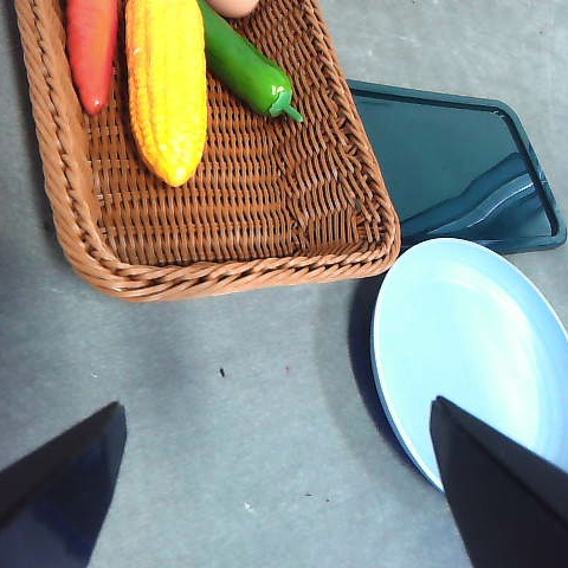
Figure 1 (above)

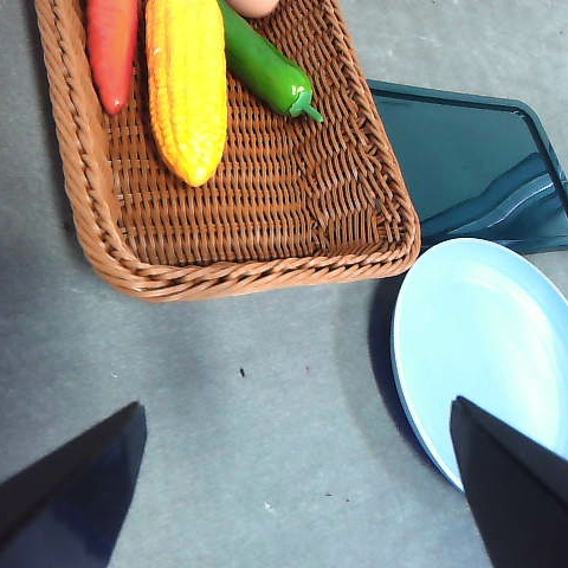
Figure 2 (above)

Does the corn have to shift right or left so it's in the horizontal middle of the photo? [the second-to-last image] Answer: Right
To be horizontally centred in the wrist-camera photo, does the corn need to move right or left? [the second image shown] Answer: Right
